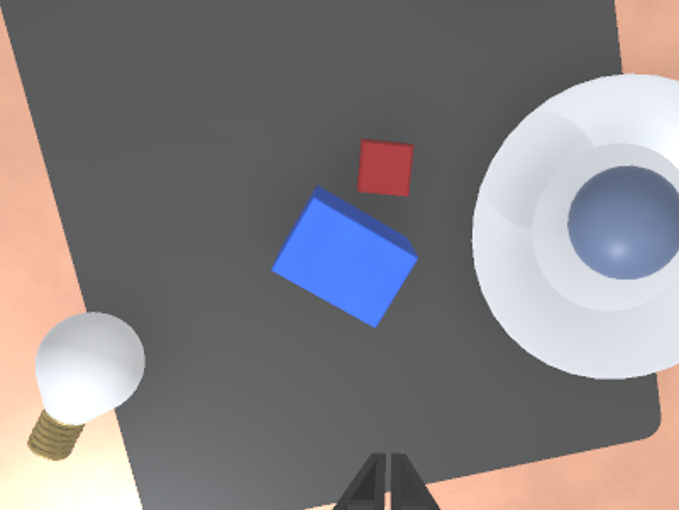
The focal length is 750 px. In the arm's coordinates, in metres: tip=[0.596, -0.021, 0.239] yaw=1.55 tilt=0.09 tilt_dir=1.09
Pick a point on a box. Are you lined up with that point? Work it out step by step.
Box: pixel (346, 256)
Spot straight below the gripper: (356, 248)
Error right in the image ~ -0.005 m
Error up in the image ~ -0.004 m
Image right, in the arm's axes = (cos(yaw), sin(yaw)) = (cos(1.55), sin(1.55)) = (0.021, 1.000)
Image up, in the arm's axes = (-sin(yaw), cos(yaw)) = (-1.000, 0.021)
Move = error right * image right + error up * image up = -0.005 * (0.021, 1.000) + (-0.004) * (-1.000, 0.021) = (0.004, -0.005) m
New position = tip + move = (0.596, -0.021) + (0.004, -0.005) = (0.600, -0.026) m
Distance to move = sqrt(0.004**2 + (-0.005)**2) = 0.006 m
Lined up (within 0.02 m)? 0.006 < 0.02, so yes
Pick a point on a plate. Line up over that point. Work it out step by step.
Plate: pixel (588, 304)
Spot straight below the gripper: (356, 248)
Error right in the image ~ 0.152 m
Error up in the image ~ -0.046 m
Image right, in the arm's axes = (cos(yaw), sin(yaw)) = (cos(1.55), sin(1.55)) = (0.021, 1.000)
Image up, in the arm's axes = (-sin(yaw), cos(yaw)) = (-1.000, 0.021)
Move = error right * image right + error up * image up = 0.152 * (0.021, 1.000) + (-0.046) * (-1.000, 0.021) = (0.049, 0.151) m
New position = tip + move = (0.596, -0.021) + (0.049, 0.151) = (0.645, 0.130) m
Distance to move = sqrt(0.049**2 + 0.151**2) = 0.159 m
Lined up to begin with (within 0.02 m)? 0.159 >= 0.02, so no
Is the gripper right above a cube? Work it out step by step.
Cube: pixel (385, 166)
Spot straight below the gripper: (356, 248)
Error right in the image ~ 0.017 m
Error up in the image ~ 0.041 m
Image right, in the arm's axes = (cos(yaw), sin(yaw)) = (cos(1.55), sin(1.55)) = (0.021, 1.000)
Image up, in the arm's axes = (-sin(yaw), cos(yaw)) = (-1.000, 0.021)
Move = error right * image right + error up * image up = 0.017 * (0.021, 1.000) + 0.041 * (-1.000, 0.021) = (-0.041, 0.018) m
New position = tip + move = (0.596, -0.021) + (-0.041, 0.018) = (0.555, -0.003) m
Distance to move = sqrt((-0.041)**2 + 0.018**2) = 0.045 m
Lined up (within 0.02 m)? 0.045 >= 0.02, so no
